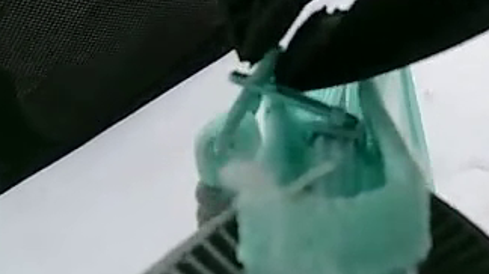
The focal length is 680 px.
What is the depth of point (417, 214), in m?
0.11
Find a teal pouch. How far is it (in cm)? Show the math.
Pixel: (325, 173)
Edge pixels: (240, 242), (429, 242)
Size in pixels = 429 − 240 = 189 px
True size ≈ 2.9 cm
Depth = focal length × true size / size in pixels = 680 × 2.9 / 189 = 10.4 cm
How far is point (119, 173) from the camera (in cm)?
47.8
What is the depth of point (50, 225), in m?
0.46
